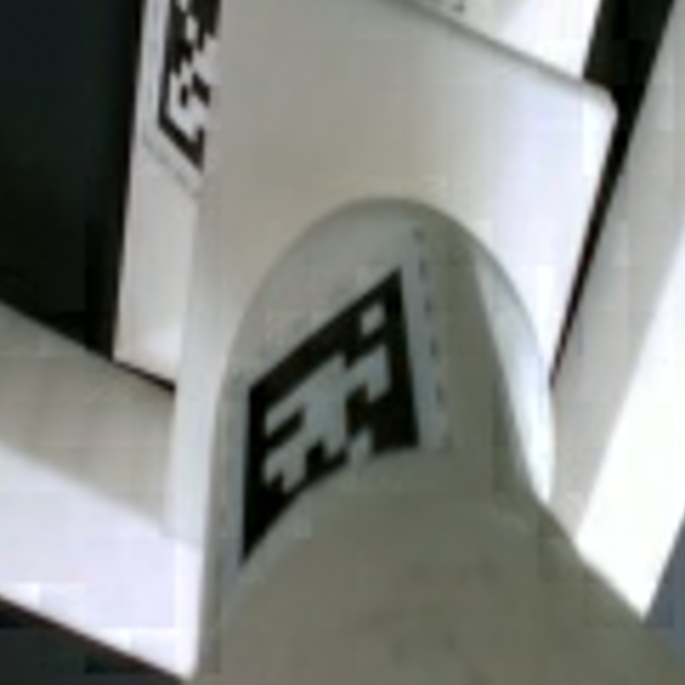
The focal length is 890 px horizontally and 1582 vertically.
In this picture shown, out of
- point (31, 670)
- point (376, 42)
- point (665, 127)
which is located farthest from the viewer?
point (31, 670)

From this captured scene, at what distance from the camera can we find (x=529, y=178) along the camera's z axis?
129mm

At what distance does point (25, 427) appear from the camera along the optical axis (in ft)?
0.592

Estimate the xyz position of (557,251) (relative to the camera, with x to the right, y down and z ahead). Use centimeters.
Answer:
(3.2, -0.8, 13.2)

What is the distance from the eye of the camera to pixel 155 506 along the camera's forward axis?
0.182 m

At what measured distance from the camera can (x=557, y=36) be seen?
0.562 ft

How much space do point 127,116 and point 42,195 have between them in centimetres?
2.1

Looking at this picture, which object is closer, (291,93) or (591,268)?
(291,93)

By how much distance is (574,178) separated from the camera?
0.129m

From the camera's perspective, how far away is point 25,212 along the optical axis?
0.634 ft

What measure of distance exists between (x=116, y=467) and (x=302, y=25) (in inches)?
3.21

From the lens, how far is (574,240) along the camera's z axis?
0.432ft

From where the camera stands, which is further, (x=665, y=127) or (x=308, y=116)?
(x=665, y=127)

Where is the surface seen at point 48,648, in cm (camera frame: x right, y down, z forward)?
(-7.3, 4.3, 22.3)

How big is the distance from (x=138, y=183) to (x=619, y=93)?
0.101 meters

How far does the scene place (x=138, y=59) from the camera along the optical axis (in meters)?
0.185

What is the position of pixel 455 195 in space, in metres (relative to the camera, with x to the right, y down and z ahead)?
(0.016, -0.012, 0.130)

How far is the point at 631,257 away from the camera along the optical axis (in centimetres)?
18.1

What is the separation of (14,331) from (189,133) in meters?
0.049

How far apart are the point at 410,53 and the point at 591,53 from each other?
0.078 m

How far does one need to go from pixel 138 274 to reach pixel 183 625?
0.139 ft

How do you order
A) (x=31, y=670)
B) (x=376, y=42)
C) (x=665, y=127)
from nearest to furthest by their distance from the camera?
(x=376, y=42) < (x=665, y=127) < (x=31, y=670)
